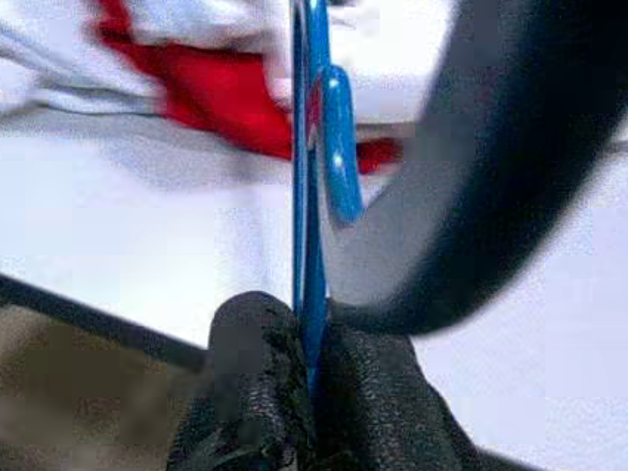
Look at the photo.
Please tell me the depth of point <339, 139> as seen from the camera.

~7.3 centimetres.

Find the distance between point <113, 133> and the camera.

~33.5 centimetres.

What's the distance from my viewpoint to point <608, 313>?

~22.8 centimetres.

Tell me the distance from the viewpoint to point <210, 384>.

~6.7 centimetres.

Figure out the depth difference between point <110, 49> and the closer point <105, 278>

~12.8 centimetres.

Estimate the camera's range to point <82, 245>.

~24.5 centimetres.

